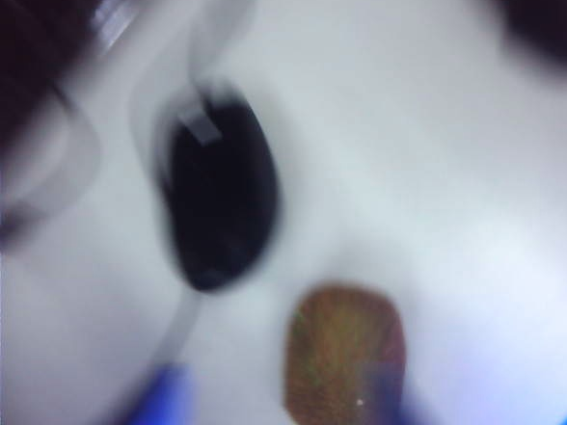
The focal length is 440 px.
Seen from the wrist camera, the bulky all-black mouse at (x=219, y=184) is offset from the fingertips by 4.1 centimeters to the left.
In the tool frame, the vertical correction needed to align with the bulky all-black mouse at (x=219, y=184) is 2.2 centimeters down.
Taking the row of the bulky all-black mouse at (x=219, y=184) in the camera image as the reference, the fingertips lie below it.
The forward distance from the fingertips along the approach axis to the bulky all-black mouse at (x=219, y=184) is 12.8 centimeters.
